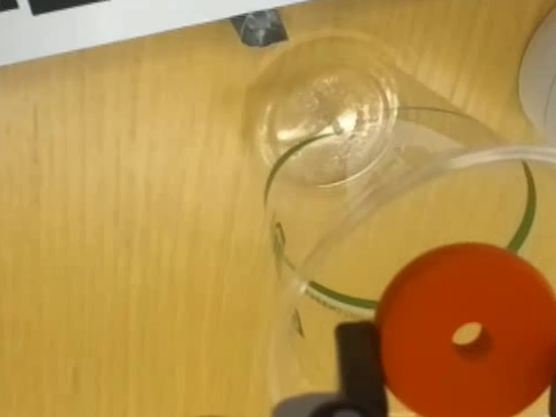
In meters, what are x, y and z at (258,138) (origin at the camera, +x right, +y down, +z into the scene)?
(-0.006, -0.022, 0.271)

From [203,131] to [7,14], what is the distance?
0.07 meters

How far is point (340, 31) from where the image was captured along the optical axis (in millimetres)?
258

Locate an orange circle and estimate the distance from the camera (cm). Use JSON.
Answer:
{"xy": [422, 367], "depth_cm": 15.7}

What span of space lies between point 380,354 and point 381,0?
0.447ft

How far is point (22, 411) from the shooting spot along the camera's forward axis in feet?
1.01

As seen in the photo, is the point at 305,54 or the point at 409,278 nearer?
the point at 409,278

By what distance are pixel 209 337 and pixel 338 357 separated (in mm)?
166

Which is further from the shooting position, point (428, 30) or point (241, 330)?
point (241, 330)

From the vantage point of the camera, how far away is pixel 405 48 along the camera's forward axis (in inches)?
10.53

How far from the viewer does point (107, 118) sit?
0.26m

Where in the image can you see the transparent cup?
(343, 240)

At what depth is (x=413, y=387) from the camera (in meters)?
0.16

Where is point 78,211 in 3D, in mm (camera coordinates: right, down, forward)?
(-63, 1, 270)

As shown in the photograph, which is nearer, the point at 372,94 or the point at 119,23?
the point at 119,23

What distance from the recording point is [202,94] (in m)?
0.26

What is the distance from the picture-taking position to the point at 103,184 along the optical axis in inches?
10.53

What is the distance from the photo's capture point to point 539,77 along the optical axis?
0.27 metres
